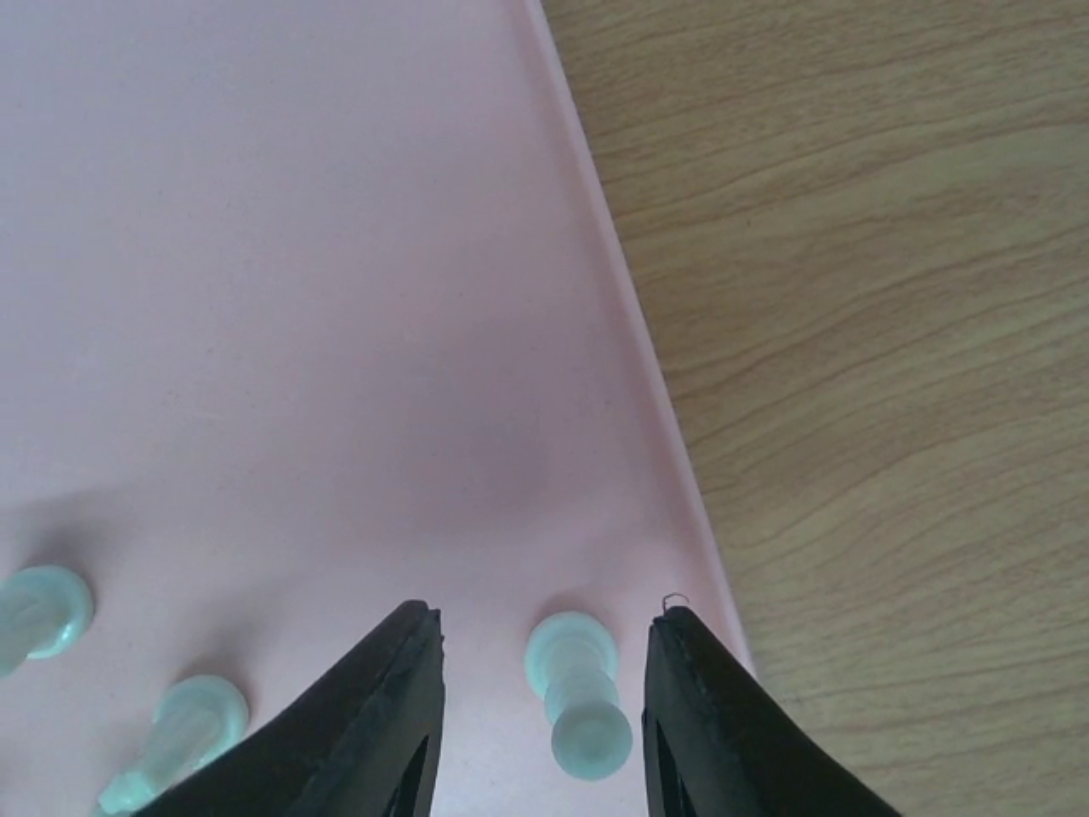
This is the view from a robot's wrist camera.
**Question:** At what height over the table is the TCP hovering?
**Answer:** The tips are 0.047 m up.

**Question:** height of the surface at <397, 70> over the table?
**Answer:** It's 0.000 m up.

